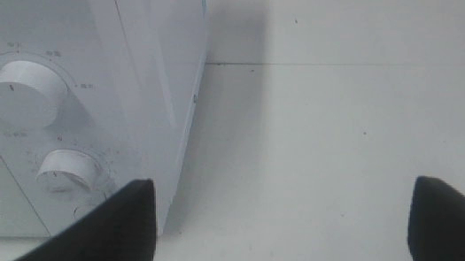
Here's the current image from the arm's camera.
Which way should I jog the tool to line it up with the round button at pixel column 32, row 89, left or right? The answer is left.
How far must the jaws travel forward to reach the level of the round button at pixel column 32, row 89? 12.6cm along the approach axis.
